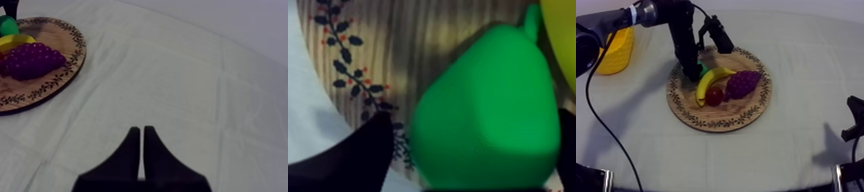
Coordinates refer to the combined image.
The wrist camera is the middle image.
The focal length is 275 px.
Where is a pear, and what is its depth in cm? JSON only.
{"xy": [489, 92], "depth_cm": 10.5}
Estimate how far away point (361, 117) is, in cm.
15.0
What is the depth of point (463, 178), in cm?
10.3
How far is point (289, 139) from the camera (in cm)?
17.6
